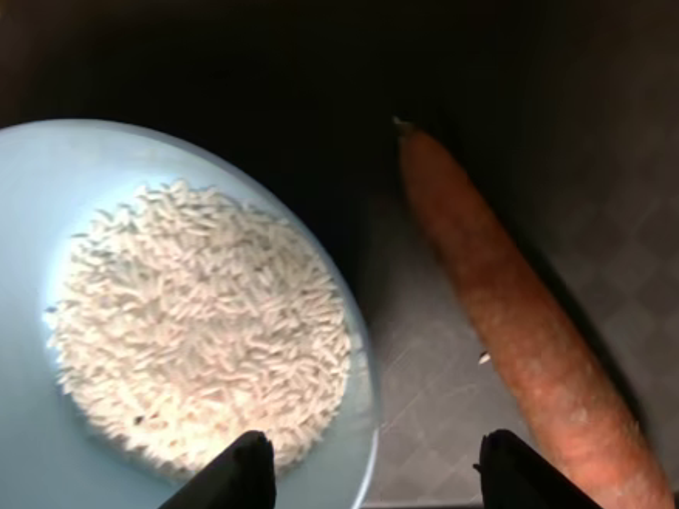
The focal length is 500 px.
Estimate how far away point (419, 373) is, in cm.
15.4
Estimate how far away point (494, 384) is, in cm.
15.3
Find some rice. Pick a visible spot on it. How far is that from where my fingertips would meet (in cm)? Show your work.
Where the fingertips would meet: at (366, 457), depth ≈ 9.5 cm
Rice: at (201, 339), depth ≈ 13.8 cm
Ahead = object depth - fingertip depth = 13.8 - 9.5 = 4.3 cm
Right of the fingertips ≈ -4.6 cm
Down from the fingertips ≈ -1.7 cm
Distance = sqrt(ahead^2 + right^2 + down^2) = sqrt(4.3^2 + (-4.6)^2 + (-1.7)^2) = 6.5 cm
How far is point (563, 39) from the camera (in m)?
0.13
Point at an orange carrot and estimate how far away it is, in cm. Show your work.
Location: (582, 424)
Edges: (493, 359), (565, 317)
Span in the image = sqrt((565 - 493)^2 + (359 - 317)^2) = 83 px
Actual span ≈ 2.1 cm
Distance from the camera = focal length * actual span / span in the image = 500 * 2.1 / 83 = 12.7 cm
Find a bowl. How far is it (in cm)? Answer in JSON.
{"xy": [25, 489], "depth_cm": 13.6}
